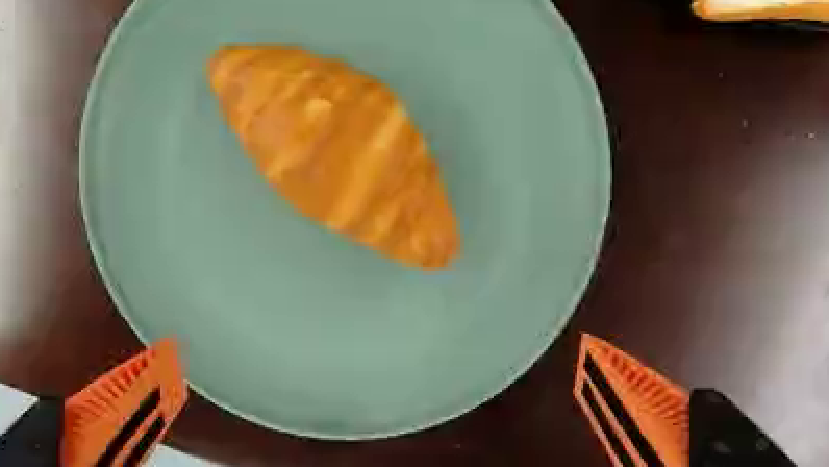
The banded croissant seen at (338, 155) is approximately 0.065m in width.
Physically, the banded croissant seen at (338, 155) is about 0.124m in length.
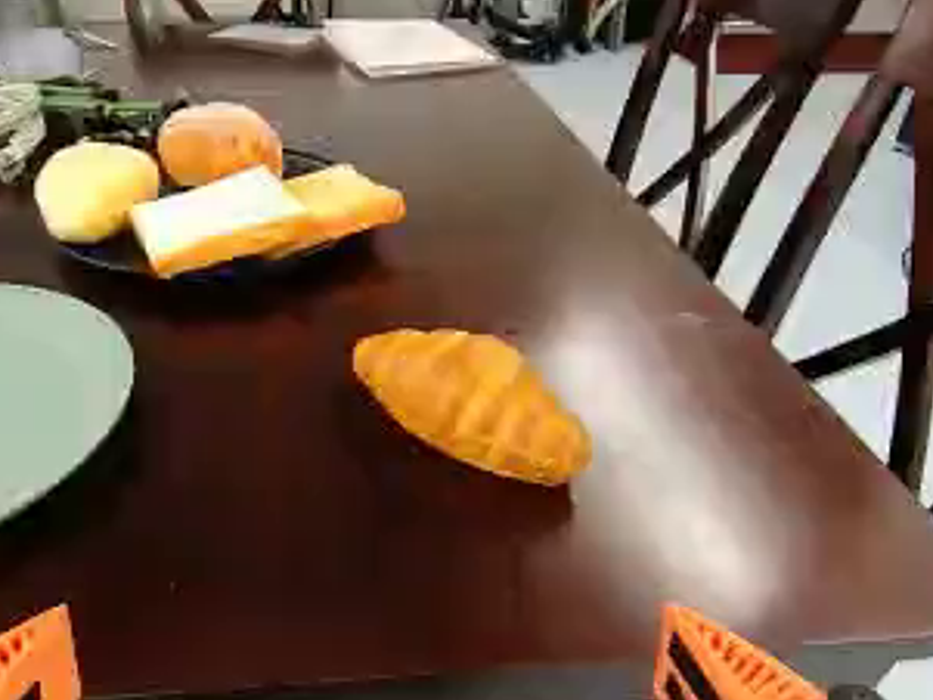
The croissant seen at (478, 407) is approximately 0.066m in width.
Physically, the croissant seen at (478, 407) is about 0.132m in length.
